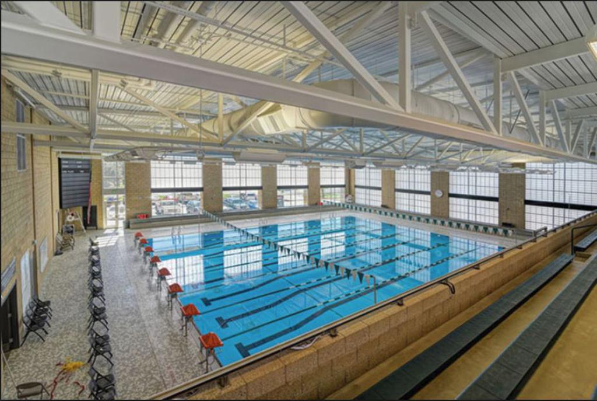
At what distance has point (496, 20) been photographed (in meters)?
3.44

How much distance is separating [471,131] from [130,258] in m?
12.8

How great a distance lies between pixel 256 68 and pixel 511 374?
5576 mm

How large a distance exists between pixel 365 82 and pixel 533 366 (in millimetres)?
2819

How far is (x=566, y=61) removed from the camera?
4.67m

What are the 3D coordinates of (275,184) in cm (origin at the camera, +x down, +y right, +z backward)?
(-139, -196, -2580)

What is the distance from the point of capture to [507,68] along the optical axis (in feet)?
14.5

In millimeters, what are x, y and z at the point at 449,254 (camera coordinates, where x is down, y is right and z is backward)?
(2549, 7086, -14273)

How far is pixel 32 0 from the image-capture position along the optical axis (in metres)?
1.43

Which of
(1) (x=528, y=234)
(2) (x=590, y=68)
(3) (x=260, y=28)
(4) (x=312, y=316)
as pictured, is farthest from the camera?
(1) (x=528, y=234)

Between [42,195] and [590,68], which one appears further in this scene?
[42,195]

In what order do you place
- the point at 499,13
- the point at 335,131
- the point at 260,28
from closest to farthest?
the point at 499,13 → the point at 260,28 → the point at 335,131

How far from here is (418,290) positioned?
4.00 metres

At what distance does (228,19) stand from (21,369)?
22.9 feet

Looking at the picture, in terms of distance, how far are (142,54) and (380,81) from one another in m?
4.04

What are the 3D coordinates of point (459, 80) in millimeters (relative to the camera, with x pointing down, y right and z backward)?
(-1331, 1781, -3365)

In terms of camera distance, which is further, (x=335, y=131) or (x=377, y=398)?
(x=335, y=131)

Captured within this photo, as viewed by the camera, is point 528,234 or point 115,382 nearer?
point 115,382

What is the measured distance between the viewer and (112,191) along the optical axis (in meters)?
19.3

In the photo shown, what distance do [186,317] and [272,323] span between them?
2423mm

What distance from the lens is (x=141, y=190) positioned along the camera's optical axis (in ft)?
66.0

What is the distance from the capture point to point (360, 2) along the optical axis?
11.5ft

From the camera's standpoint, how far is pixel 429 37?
2994 mm
